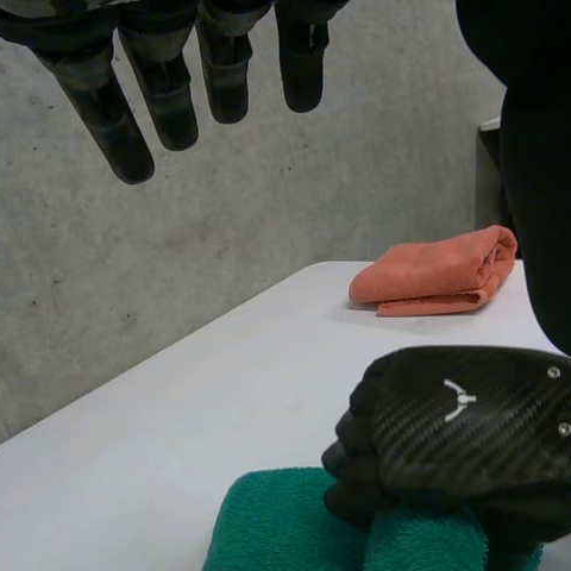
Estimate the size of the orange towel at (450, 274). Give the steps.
Real size ~ 25.1 cm
Edge pixels: (349, 295), (514, 262)
Size in pixels = sqrt((514 - 349)**2 + (295 - 262)**2) = 168 px
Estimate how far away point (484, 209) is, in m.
1.763
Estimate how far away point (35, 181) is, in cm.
61.9
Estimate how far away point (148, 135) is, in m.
0.734
